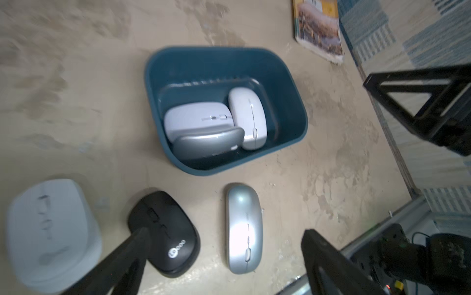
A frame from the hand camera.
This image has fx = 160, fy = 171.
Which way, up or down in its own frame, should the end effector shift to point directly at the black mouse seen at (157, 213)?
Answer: Down
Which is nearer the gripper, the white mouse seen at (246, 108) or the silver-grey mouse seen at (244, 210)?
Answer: The silver-grey mouse
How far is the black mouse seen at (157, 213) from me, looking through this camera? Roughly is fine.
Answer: 19cm
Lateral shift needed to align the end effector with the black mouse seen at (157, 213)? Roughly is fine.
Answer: Left: 8cm
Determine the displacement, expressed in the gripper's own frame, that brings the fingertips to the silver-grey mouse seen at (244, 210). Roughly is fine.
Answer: Right: 2cm, down: 10cm, forward: 11cm
